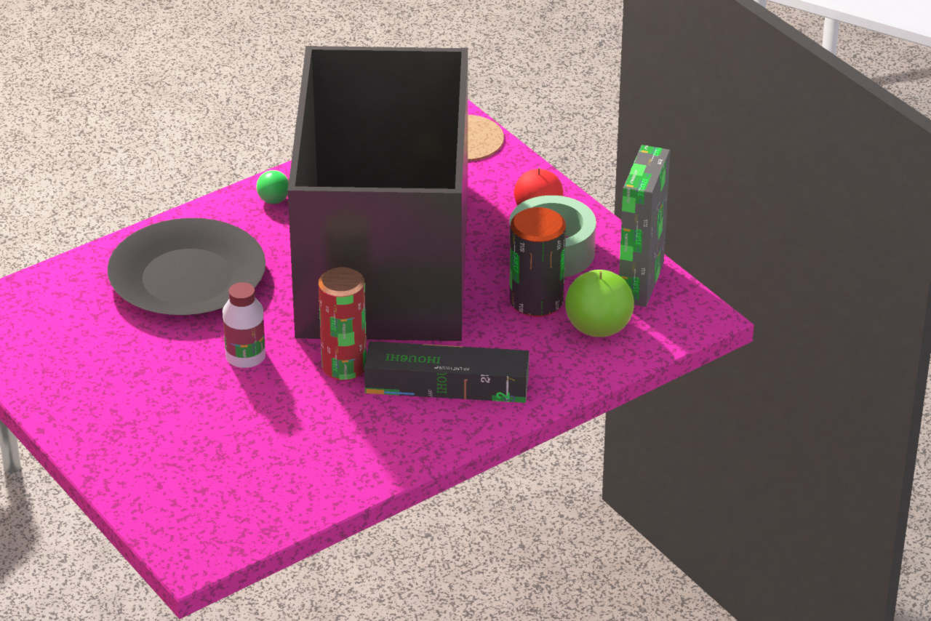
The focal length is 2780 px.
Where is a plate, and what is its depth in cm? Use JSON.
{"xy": [185, 265], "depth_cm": 342.6}
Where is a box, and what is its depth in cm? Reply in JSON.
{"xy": [446, 371], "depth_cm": 321.3}
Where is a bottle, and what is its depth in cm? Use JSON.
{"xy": [244, 327], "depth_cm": 324.2}
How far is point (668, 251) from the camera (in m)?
4.00
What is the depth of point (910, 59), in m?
5.42
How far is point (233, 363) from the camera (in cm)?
328.1
